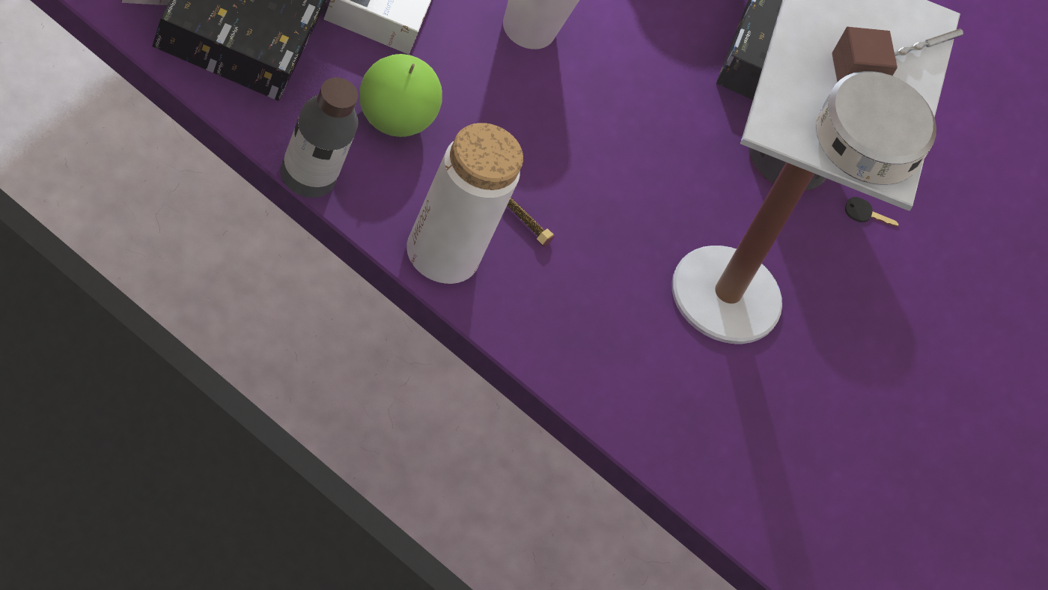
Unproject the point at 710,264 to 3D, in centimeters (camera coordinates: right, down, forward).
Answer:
(15.5, -2.5, 281.5)

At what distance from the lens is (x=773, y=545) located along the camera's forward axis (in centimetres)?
268.4

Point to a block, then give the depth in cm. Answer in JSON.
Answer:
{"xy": [864, 52], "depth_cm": 253.5}

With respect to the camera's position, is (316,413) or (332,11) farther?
(316,413)

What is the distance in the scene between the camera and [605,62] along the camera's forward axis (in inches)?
114.87

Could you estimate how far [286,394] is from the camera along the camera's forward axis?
11.467 ft

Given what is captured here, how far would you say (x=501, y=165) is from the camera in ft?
8.64

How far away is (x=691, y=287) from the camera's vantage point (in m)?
2.80

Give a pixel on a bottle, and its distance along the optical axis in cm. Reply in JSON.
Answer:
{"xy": [321, 139], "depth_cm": 268.8}

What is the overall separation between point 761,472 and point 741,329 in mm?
132

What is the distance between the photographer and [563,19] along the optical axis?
2.87m

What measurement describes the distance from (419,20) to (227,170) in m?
0.83

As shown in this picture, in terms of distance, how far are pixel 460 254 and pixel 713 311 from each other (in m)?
0.23

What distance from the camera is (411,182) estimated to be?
109.72 inches

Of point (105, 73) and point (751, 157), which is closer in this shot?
point (751, 157)

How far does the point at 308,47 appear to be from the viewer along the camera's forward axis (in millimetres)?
2837

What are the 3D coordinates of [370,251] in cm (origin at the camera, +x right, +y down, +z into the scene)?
(-12.3, -3.5, 273.6)

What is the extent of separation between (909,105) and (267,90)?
1.859 feet

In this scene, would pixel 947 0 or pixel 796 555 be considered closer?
pixel 796 555
